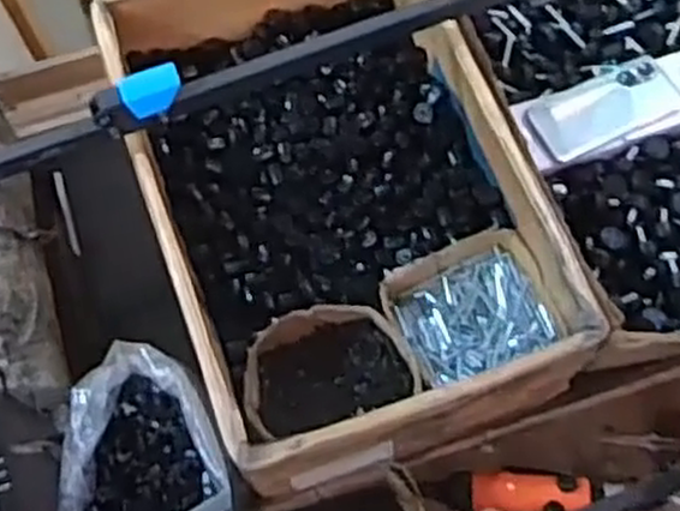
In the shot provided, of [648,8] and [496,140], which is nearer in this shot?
[496,140]

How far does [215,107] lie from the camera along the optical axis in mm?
1029

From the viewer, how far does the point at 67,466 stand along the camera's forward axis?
79.7cm

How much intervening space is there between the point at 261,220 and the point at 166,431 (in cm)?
26.1

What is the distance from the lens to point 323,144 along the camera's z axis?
3.335 ft

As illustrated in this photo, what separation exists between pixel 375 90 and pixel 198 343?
1.268 ft

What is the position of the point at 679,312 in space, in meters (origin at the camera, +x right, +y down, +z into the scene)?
(0.339, 0.057, 0.943)

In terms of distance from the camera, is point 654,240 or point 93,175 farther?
point 93,175

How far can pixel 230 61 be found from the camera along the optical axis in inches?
41.59

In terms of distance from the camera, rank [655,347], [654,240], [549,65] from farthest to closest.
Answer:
[549,65] → [654,240] → [655,347]

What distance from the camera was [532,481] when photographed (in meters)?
0.94

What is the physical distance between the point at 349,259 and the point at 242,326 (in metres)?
0.13

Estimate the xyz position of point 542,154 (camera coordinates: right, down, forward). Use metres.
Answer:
(0.213, -0.107, 0.987)

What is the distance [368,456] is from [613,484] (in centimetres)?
25.8

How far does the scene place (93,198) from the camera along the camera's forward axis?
3.777 feet

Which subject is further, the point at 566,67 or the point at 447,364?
the point at 566,67

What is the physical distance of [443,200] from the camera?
3.240ft

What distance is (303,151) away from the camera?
1012 millimetres

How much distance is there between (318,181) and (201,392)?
28.9 centimetres

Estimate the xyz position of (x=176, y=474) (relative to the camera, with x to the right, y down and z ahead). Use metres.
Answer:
(-0.144, 0.192, 0.827)

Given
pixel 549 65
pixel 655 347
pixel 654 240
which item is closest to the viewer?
pixel 655 347

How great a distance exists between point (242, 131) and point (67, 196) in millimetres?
265

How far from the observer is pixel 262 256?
98.7 centimetres
